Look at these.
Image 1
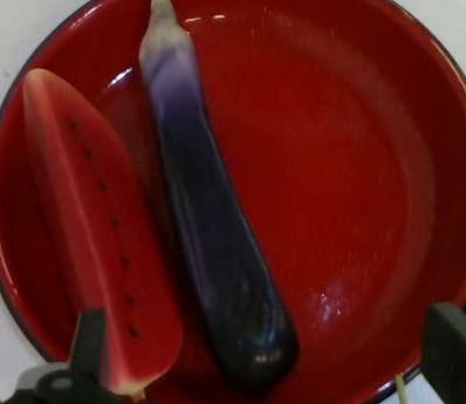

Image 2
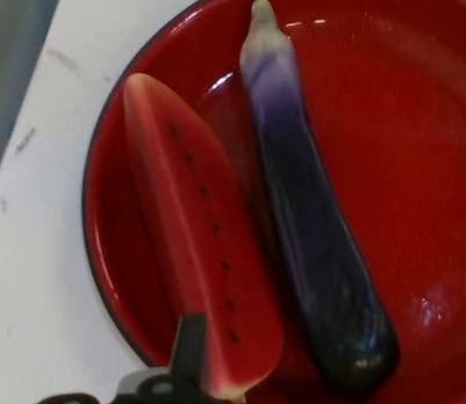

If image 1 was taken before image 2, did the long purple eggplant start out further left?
yes
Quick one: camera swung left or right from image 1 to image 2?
left
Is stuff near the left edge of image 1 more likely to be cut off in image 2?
no
